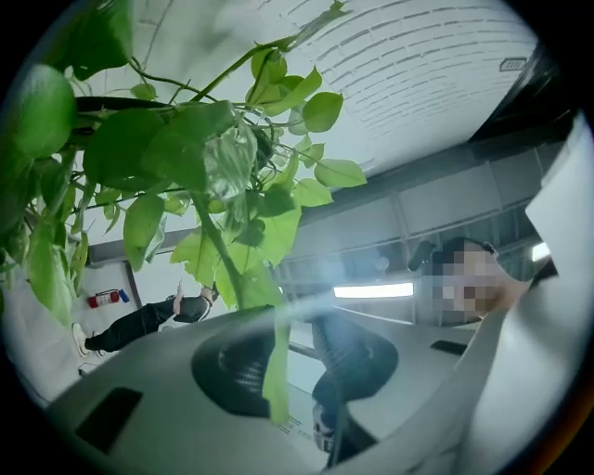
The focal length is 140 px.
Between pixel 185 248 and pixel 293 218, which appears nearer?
pixel 293 218

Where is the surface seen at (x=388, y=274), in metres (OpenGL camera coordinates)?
(1.478, -0.605, -1.950)

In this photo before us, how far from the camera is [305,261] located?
9.412 feet

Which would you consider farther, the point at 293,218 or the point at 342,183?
the point at 342,183

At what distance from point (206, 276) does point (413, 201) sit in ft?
6.725

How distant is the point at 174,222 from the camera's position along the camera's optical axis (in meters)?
1.402

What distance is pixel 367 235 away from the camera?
1808mm

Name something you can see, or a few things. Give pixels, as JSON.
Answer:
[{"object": "leaf", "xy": [276, 371]}]

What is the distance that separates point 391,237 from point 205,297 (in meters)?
2.363

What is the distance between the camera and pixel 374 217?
67.56 inches

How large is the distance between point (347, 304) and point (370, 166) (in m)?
2.415

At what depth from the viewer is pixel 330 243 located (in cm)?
217.2

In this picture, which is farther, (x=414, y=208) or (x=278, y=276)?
(x=278, y=276)

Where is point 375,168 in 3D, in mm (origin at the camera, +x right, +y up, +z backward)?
(1038, 882, -1571)

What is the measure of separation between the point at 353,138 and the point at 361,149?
0.242m

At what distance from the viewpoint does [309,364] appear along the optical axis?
191.1cm

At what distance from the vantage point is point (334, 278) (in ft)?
8.294

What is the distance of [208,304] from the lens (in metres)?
1.315
